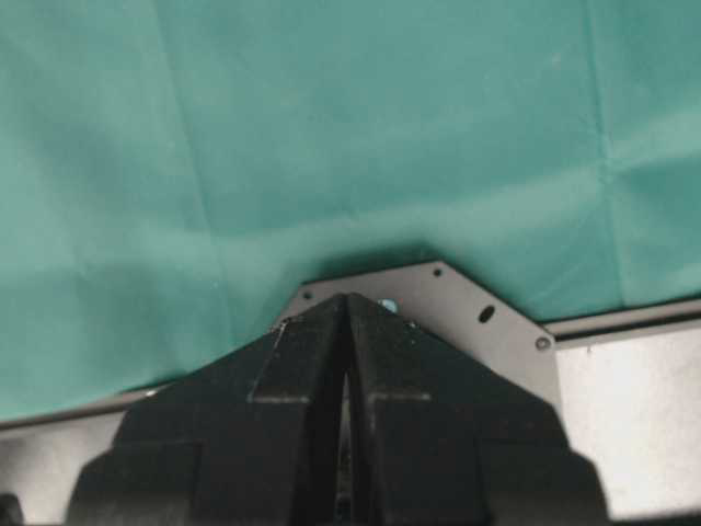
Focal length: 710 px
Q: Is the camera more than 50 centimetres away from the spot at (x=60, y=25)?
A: No
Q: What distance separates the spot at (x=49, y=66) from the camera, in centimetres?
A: 28.9 centimetres
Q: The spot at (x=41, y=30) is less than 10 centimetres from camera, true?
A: No
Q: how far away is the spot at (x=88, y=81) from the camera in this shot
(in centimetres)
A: 29.0 centimetres
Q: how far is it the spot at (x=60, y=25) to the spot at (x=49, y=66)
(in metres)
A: 0.017 metres
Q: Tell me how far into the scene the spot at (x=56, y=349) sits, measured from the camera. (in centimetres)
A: 33.3 centimetres
